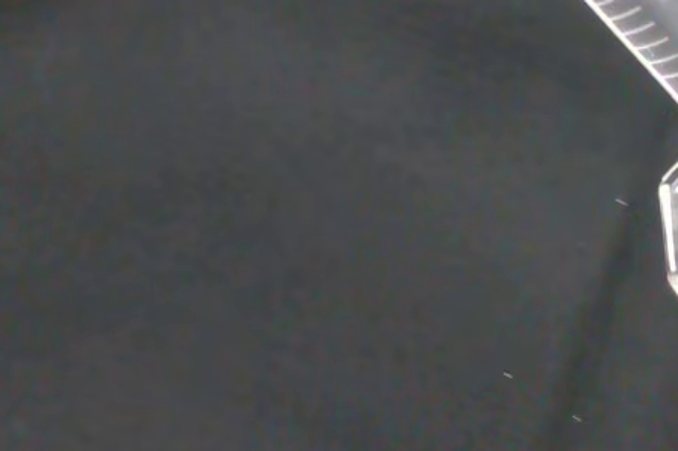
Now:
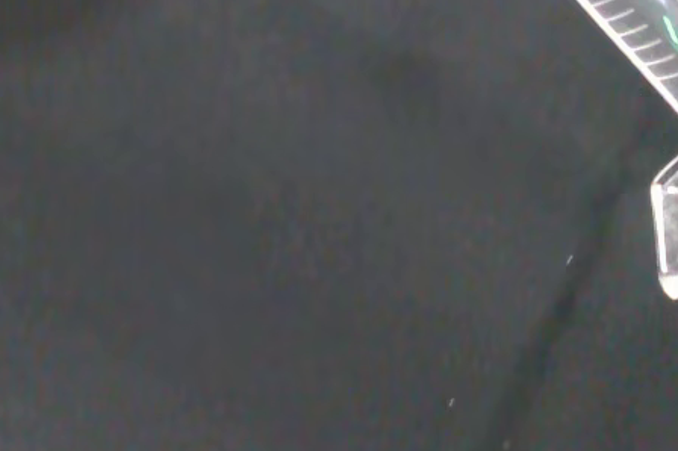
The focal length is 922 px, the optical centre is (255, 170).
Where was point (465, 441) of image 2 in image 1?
[526, 412]
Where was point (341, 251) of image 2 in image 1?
[360, 215]
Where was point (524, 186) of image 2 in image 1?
[559, 123]
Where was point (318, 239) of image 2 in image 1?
[334, 205]
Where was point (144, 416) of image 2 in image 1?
[157, 419]
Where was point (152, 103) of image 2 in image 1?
[135, 77]
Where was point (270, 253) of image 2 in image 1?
[281, 225]
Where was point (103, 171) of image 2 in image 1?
[88, 155]
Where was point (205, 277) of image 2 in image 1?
[211, 258]
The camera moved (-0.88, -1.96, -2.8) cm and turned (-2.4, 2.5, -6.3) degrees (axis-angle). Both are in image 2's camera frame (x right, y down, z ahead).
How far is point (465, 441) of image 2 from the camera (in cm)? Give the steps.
Same point in image 1: (526, 412)
Lens distortion: small
With the camera's turn undone = (526, 412) rotated by (2.4, -2.5, 6.3) degrees = (455, 394)
Disparity in y = 394 - 441 = -47 px
Pixels from centre = 394 - 170 = 224 px
Depth = (focal length × move down - pixels from centre × move ahead) / disparity = (922 × (-1.96) - 224 × (-2.8)) / (-47) = (-1807.12 - (-627.2)) / (-47) = -1179.92 / (-47) = 25.1 cm
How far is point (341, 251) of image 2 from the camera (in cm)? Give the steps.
Same point in image 1: (360, 215)
Lens distortion: small
With the camera's turn undone = (360, 215) rotated by (2.4, -2.5, 6.3) degrees = (316, 185)
Disparity in y = 185 - 251 = -66 px
Pixels from centre = 185 - 170 = 15 px
Depth = (focal length × move down - pixels from centre × move ahead) / disparity = (922 × (-1.96) - 15 × (-2.8)) / (-66) = (-1807.12 - (-42)) / (-66) = -1765.12 / (-66) = 26.7 cm
